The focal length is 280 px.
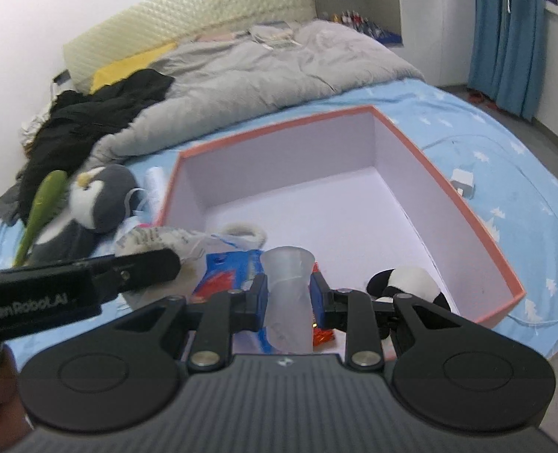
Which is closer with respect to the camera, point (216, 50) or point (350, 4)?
point (216, 50)

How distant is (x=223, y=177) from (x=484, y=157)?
0.49 metres

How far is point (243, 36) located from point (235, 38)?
0.06 metres

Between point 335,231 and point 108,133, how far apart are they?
2.057 feet

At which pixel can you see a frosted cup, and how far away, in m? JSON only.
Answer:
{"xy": [288, 281], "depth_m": 0.137}

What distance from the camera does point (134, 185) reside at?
470 millimetres

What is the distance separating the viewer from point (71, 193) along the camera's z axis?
0.42m

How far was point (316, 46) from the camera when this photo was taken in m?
0.84

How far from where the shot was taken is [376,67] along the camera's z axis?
686 millimetres

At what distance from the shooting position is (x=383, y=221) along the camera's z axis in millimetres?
363

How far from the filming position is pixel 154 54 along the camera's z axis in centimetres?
137.6

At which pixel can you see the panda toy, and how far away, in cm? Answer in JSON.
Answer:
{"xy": [408, 285], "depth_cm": 23.7}

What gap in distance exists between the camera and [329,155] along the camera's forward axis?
0.42m

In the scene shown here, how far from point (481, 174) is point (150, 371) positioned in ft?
1.72

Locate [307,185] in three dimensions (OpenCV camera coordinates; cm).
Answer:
(4.7, -6.8, 44.5)

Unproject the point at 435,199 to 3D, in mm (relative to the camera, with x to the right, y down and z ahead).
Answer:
(169, -28, 261)

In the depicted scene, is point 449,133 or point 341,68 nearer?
point 449,133

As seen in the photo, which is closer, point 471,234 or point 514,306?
point 514,306

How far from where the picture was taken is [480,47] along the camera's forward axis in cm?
129.6
